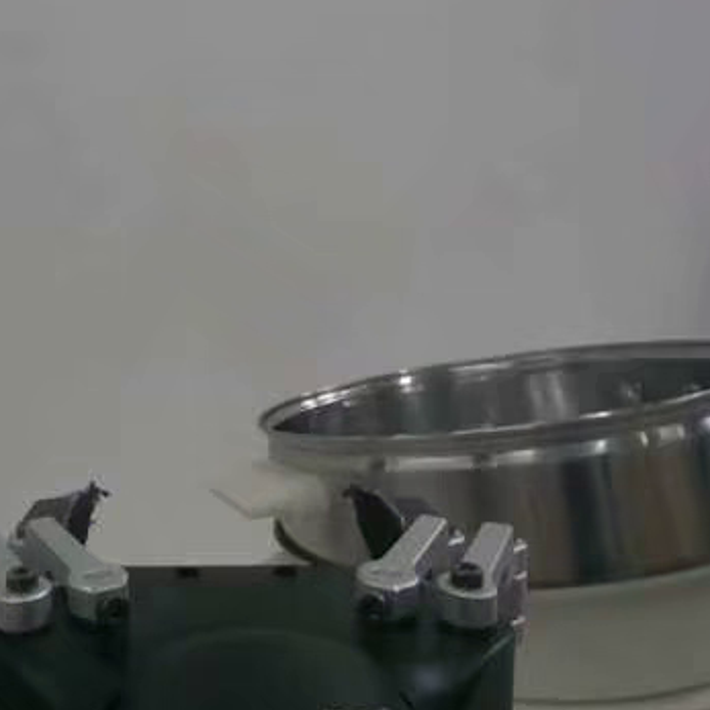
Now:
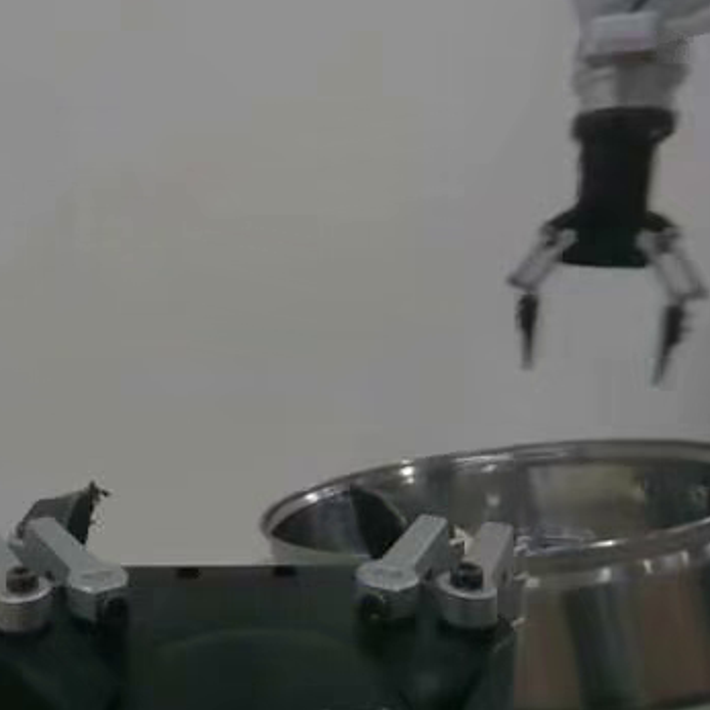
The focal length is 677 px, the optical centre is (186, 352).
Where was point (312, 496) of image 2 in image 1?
[310, 402]
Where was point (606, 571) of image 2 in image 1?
[602, 443]
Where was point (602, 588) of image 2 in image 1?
[598, 459]
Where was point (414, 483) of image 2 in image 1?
[412, 392]
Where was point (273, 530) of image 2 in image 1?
[271, 426]
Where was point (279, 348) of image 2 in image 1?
[273, 268]
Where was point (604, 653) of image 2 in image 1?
[599, 523]
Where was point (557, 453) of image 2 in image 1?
[554, 359]
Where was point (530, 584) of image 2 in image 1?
[528, 456]
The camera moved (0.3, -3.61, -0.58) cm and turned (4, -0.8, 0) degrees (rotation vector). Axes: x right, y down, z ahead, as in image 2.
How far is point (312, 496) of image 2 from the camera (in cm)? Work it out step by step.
In image 1: (310, 402)
Lens distortion: small
With the camera's turn undone = (310, 402) rotated by (-4, 0.8, 0) degrees = (321, 450)
Disparity in y = 450 - 496 = -46 px
Pixels from centre = 450 - 352 = 98 px
Depth = (focal length * move down - pixels from centre * move ahead) / disparity = (677 * (-3.61) - 98 * (-0.58)) / (-46) = (-2443.97 - (-56.84)) / (-46) = -2387.13 / (-46) = 51.9 cm
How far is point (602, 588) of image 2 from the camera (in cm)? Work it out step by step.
In image 1: (598, 459)
Lens distortion: small
With the camera's turn undone = (598, 459) rotated by (-4, 0.8, 0) degrees = (617, 509)
Disparity in y = 509 - 588 = -79 px
Pixels from centre = 509 - 352 = 157 px
Depth = (focal length * move down - pixels from centre * move ahead) / disparity = (677 * (-3.61) - 157 * (-0.58)) / (-79) = (-2443.97 - (-91.06)) / (-79) = -2352.91 / (-79) = 29.8 cm
